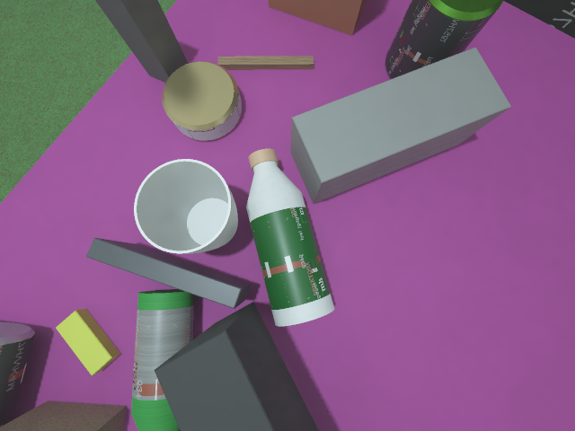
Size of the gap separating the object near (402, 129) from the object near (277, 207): 1.1 cm
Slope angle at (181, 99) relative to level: 0°
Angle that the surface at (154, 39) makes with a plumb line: 0°
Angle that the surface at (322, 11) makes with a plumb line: 0°
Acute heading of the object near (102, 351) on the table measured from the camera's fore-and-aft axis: 43°
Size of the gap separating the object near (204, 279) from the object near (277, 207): 1.7 cm
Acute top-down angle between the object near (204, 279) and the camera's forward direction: 72°
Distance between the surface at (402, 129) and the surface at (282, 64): 18.1 cm
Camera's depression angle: 80°
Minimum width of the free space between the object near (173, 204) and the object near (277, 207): 1.0 cm
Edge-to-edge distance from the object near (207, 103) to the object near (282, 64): 1.3 cm
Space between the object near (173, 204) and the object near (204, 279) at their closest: 1.2 cm
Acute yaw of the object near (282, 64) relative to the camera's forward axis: 89°
